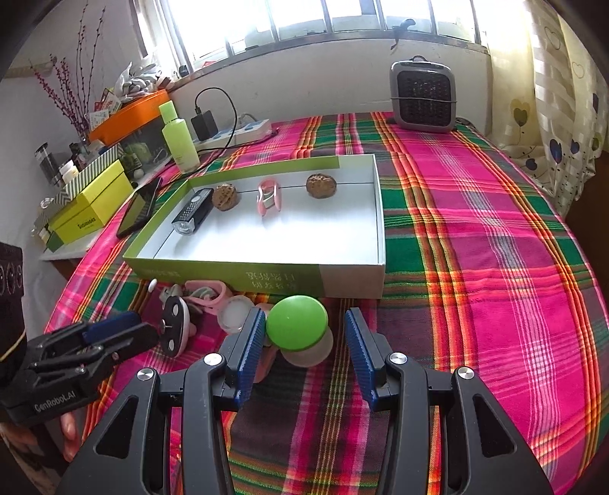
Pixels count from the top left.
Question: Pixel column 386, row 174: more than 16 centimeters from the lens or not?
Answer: Yes

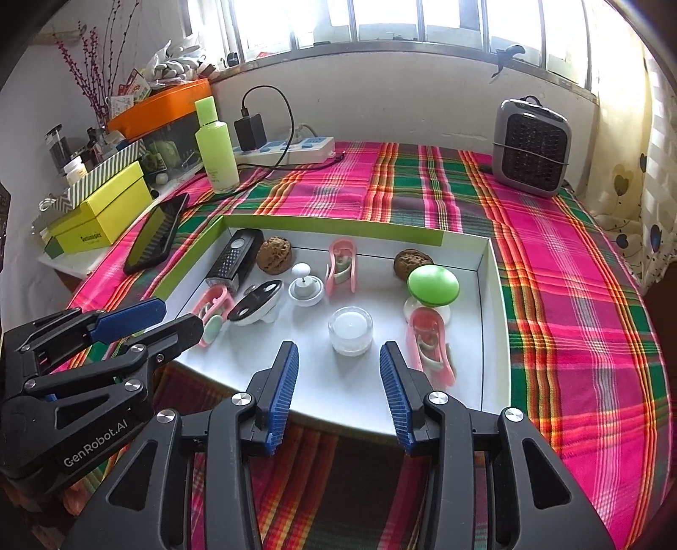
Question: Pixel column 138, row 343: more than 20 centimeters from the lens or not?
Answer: No

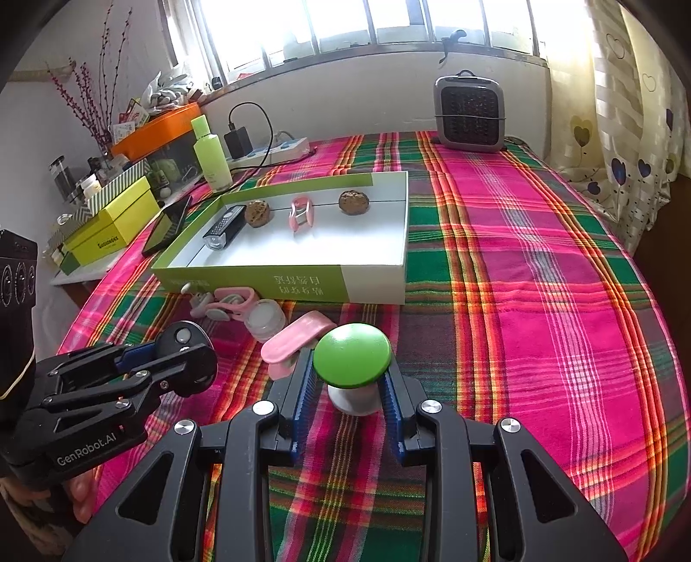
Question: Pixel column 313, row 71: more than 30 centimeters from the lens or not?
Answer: Yes

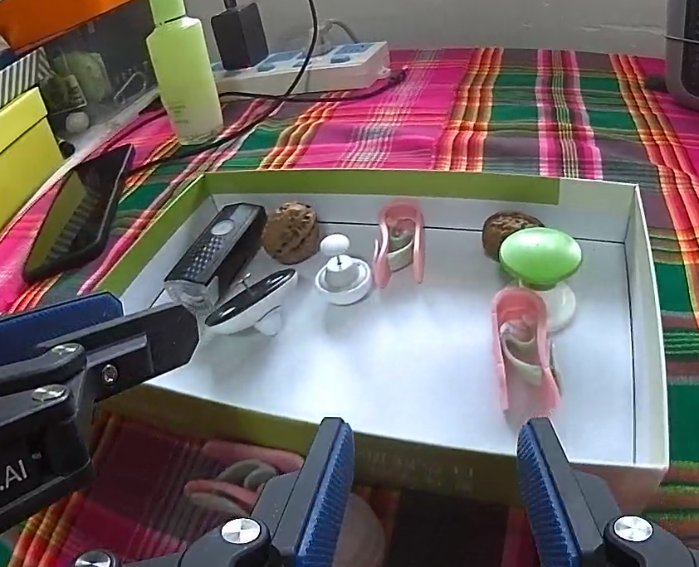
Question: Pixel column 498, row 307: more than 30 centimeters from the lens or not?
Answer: No

